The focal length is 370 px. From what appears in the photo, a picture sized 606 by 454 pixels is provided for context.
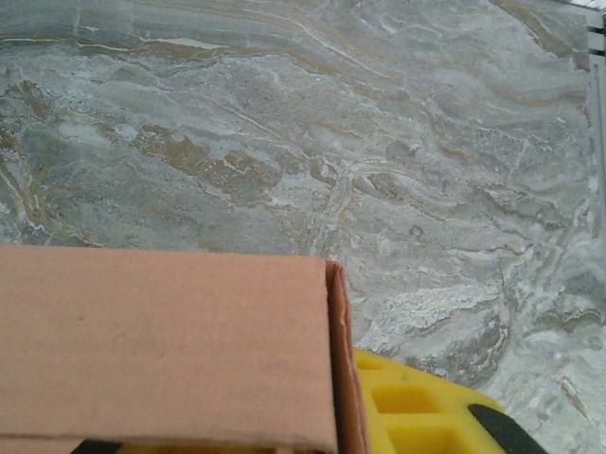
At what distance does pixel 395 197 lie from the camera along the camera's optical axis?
34.9 cm

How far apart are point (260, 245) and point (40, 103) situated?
202 mm

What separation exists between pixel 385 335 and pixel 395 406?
27.3 cm

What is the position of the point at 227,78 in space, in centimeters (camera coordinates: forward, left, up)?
(32.0, 6.6, 12.9)

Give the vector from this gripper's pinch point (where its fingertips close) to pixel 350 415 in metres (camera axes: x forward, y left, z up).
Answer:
(-0.028, -0.007, 0.002)

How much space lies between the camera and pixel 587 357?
38.6cm

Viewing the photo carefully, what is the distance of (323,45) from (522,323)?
0.34 meters

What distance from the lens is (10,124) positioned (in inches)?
10.82

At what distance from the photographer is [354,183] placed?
0.34m

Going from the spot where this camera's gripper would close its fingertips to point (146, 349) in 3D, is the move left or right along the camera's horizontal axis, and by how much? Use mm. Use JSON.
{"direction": "left", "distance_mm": 29}

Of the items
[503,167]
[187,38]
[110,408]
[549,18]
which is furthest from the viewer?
[549,18]

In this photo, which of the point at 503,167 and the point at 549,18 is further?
the point at 549,18

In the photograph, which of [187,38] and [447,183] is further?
[447,183]

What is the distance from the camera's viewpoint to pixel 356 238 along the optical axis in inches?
13.19

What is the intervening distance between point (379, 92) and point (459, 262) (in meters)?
0.18

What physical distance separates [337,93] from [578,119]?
0.29m

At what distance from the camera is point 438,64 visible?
0.38 meters

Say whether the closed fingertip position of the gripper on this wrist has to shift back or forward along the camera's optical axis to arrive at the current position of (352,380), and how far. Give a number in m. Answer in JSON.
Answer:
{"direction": "back", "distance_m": 0.022}

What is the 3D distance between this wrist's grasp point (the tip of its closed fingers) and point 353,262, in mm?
243

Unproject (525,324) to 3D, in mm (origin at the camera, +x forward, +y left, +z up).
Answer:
(371, -225, -99)

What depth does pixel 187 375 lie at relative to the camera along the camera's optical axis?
62 mm

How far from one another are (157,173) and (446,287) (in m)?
0.28

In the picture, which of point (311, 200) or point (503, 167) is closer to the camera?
point (311, 200)

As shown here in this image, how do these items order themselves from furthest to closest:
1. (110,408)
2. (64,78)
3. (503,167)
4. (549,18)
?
(549,18)
(503,167)
(64,78)
(110,408)

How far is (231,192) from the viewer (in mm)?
311

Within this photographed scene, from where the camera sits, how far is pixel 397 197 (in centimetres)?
34.9

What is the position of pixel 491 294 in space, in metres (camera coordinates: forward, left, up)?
(0.365, -0.186, -0.067)
